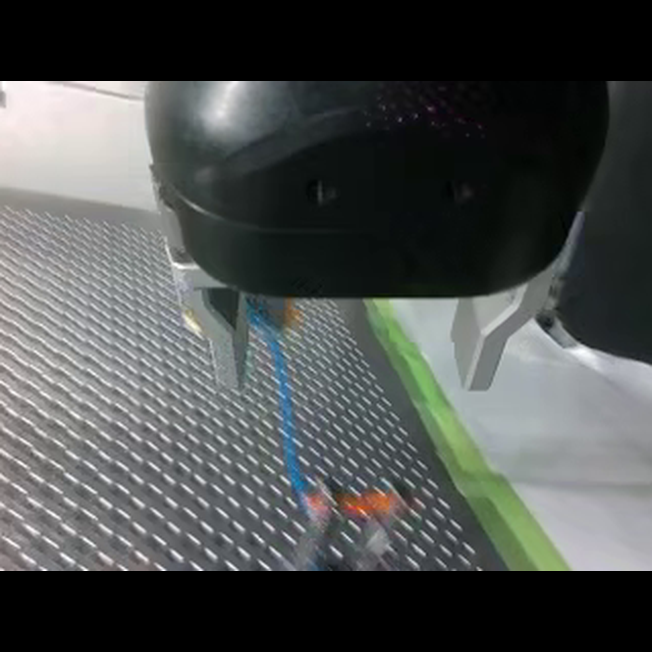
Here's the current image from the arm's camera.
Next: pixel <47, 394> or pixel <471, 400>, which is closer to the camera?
pixel <47, 394>
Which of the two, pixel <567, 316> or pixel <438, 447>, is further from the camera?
pixel <567, 316>
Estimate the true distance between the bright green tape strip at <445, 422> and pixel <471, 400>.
about 6.4 centimetres
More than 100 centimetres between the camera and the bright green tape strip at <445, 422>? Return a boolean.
false
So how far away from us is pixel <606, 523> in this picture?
about 49.7 centimetres
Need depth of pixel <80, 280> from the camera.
about 58.9 centimetres
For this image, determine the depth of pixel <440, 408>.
about 57.3 centimetres
